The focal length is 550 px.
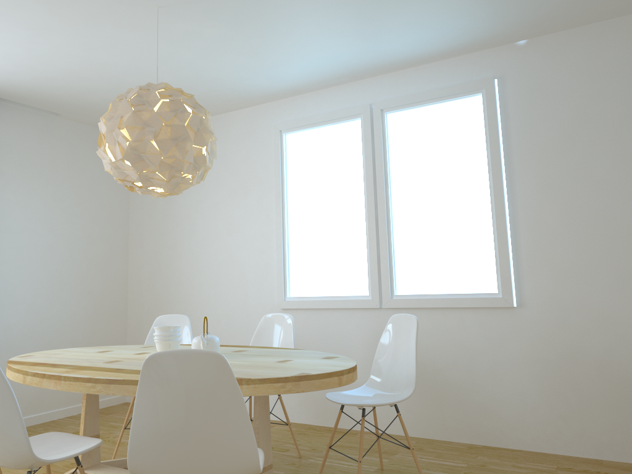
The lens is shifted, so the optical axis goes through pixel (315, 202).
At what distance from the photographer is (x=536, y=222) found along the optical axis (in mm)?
3589

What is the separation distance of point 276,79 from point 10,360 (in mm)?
2657

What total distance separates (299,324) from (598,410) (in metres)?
2.19

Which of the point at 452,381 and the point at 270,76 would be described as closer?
the point at 452,381

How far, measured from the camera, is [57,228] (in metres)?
4.96

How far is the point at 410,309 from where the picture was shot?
3.97 metres

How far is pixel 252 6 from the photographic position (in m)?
3.19

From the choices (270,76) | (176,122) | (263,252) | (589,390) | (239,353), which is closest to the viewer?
(176,122)

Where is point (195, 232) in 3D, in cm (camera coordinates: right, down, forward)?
(-114, 29, 516)

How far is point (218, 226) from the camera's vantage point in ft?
16.5

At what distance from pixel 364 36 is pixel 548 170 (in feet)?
4.92

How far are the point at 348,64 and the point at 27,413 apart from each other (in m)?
3.87

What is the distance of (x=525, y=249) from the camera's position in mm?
3608

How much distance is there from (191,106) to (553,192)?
235 cm

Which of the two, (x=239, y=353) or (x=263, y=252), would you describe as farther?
(x=263, y=252)

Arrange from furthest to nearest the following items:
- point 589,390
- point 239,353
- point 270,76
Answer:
point 270,76 > point 589,390 > point 239,353

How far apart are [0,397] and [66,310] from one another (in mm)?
3207

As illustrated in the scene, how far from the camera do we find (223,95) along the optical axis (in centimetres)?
464

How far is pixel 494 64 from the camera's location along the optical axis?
3852 millimetres

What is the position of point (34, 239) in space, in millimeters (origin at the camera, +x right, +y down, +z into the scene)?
(-2452, 319, 4754)

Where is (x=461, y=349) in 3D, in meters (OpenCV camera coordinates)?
(1.00, 1.01, 3.75)

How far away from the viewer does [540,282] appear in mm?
3537

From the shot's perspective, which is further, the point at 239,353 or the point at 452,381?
the point at 452,381
